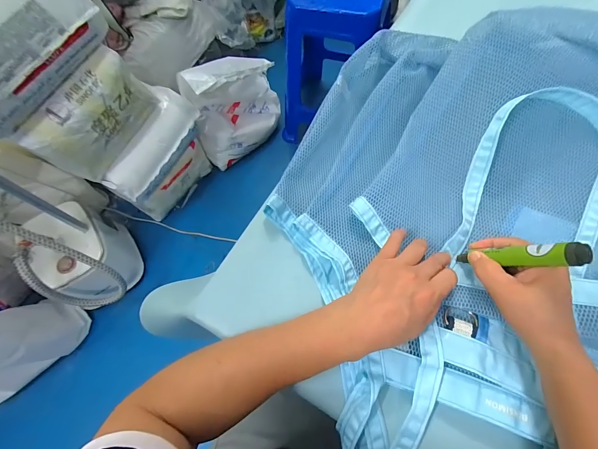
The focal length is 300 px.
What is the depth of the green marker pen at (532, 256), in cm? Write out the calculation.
Opposite edges: (456, 256), (593, 254)
Actual span parallel to the image plane ≈ 12.6 cm
Apparent span = √((593 - 456)² + (256 - 254)²) = 137 px
Distance = focal length · actual span / apparent span = 300 · 12.6 / 137 = 27.6 cm
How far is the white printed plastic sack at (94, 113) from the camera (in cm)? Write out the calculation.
Opposite edges: (117, 54), (24, 148)
Actual span parallel to the image plane ≈ 36.0 cm
Apparent span = √((117 - 24)² + (148 - 54)²) = 132 px
Distance = focal length · actual span / apparent span = 300 · 36.0 / 132 = 81.8 cm
